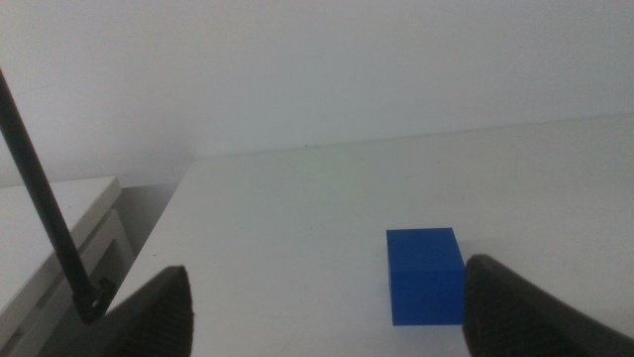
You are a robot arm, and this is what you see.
Q: What distance is the blue cube at pixel [425, 276] from the camera at in cm? Format: JSON
A: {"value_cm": 30.5}
Q: Is it the surface at [381, 114] or the surface at [583, 332] that's closer to the camera? Format: JSON
A: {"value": "surface at [583, 332]"}
Q: Which is the far one, the surface at [41, 59] or the surface at [467, 225]? Format: JSON
A: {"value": "surface at [41, 59]"}
Q: How far does the surface at [519, 245] lie from the point of view of this shot in cm? Format: JSON
A: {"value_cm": 39.9}
Q: Estimate the distance from the camera to the surface at [42, 52]. In cm, please. Format: JSON
A: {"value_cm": 59.3}
Q: Find the distance between the surface at [576, 283] and the camera. In cm, please. Format: JSON
A: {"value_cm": 35.0}
